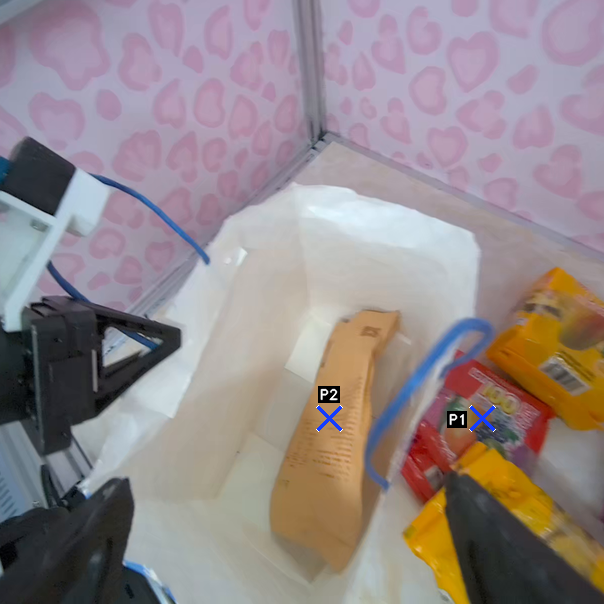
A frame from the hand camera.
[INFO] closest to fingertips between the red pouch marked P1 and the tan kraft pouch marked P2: The tan kraft pouch
